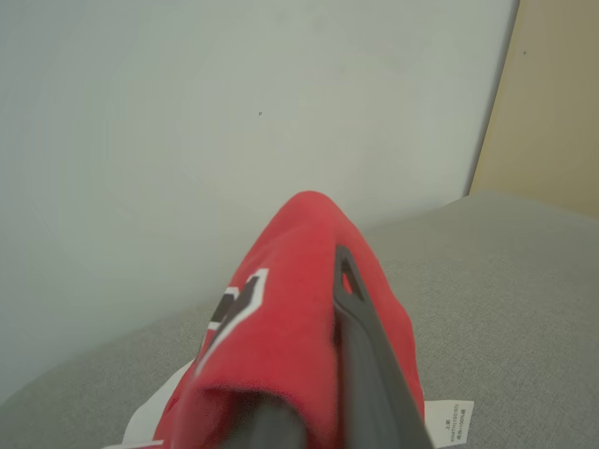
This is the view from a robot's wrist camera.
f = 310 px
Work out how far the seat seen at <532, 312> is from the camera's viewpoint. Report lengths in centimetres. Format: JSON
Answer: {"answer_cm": 36}
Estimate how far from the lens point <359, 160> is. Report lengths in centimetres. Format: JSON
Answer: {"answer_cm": 63}
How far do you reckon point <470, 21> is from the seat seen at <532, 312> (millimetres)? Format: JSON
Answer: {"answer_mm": 650}
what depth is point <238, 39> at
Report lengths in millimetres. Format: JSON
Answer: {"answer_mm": 411}
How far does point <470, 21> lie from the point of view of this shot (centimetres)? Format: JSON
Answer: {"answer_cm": 64}
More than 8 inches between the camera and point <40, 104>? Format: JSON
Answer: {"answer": true}
